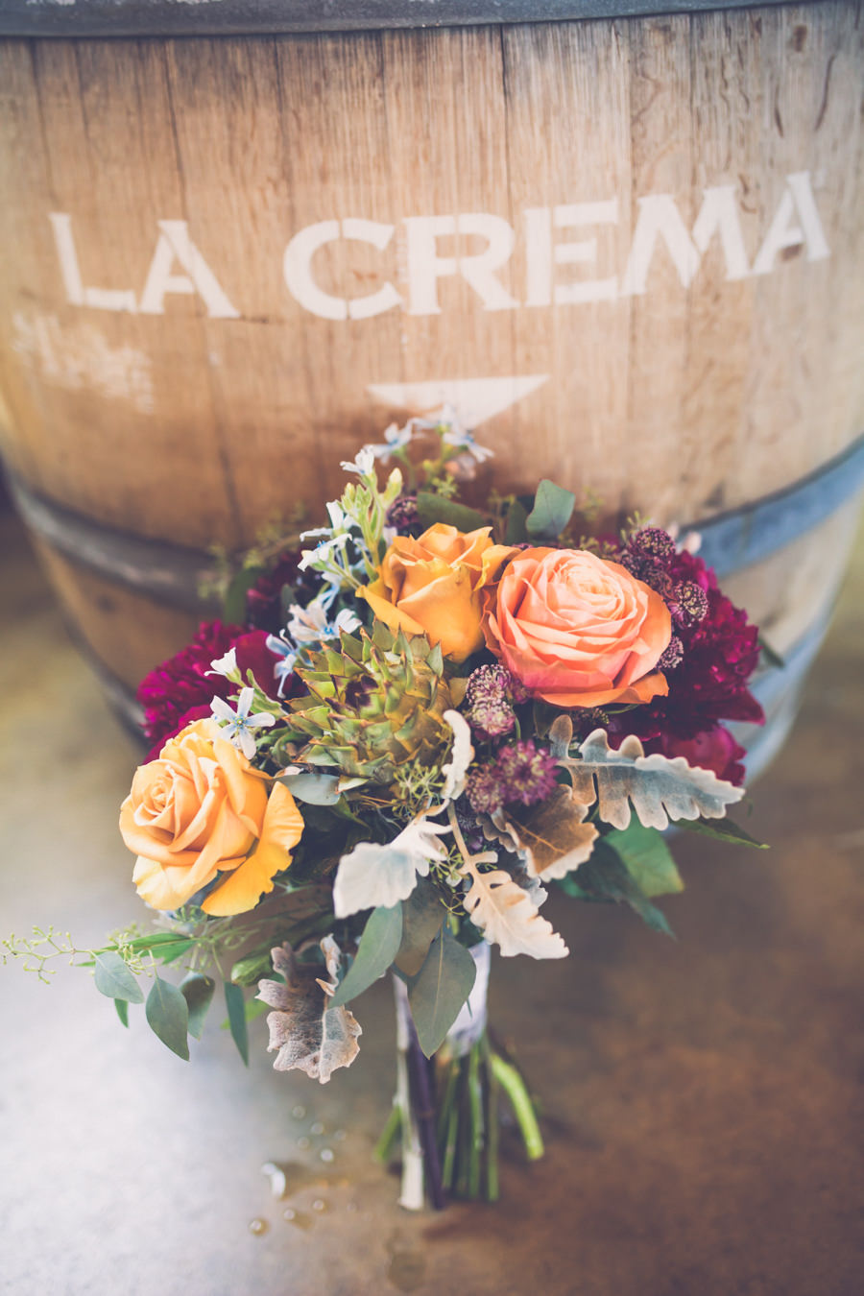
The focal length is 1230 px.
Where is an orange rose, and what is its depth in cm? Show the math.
Location: (206, 823)
Endpoints: (170, 740), (245, 911)
Span in the image = sqrt((245 - 170)**2 + (911 - 740)**2) = 187 px
Actual span ~ 7.6 cm
Depth = focal length * actual span / span in the image = 1230 * 7.6 / 187 = 50.0 cm
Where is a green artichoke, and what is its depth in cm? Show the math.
Location: (372, 706)
Endpoints: (289, 733), (445, 681)
Span in the image = sqrt((445 - 289)**2 + (733 - 681)**2) = 164 px
Actual span ~ 6.8 cm
Depth = focal length * actual span / span in the image = 1230 * 6.8 / 164 = 51.0 cm
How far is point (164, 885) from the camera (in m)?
0.493
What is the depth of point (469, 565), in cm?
53.5
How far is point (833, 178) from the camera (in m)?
0.672
